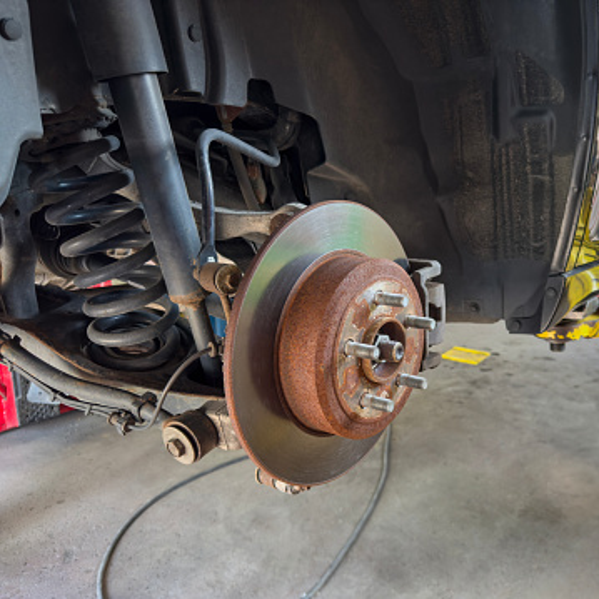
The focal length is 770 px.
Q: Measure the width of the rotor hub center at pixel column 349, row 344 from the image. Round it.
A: 7 inches
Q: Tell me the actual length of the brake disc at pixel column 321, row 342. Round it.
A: 12 inches
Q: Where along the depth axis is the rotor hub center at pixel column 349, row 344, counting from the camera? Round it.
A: 31 inches
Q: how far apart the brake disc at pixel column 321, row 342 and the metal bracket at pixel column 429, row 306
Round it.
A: 10 inches
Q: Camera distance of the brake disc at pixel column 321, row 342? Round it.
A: 30 inches
